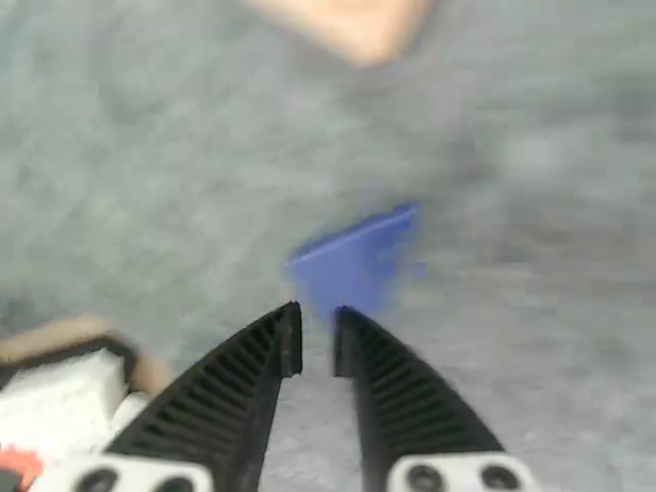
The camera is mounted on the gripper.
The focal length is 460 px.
Estimate the depth separation of pixel (57, 397) relative to pixel (504, 150).
Options: 4.2 cm | 2.0 cm | 2.9 cm | 6.2 cm
Answer:
4.2 cm
how far between pixel (181, 72) and pixel (57, 397)
Options: 6.6 cm | 13.4 cm
Answer:
13.4 cm
how far apart pixel (469, 328) and pixel (170, 16)
Options: 7.2 cm | 26.7 cm | 13.8 cm
Answer:
13.8 cm
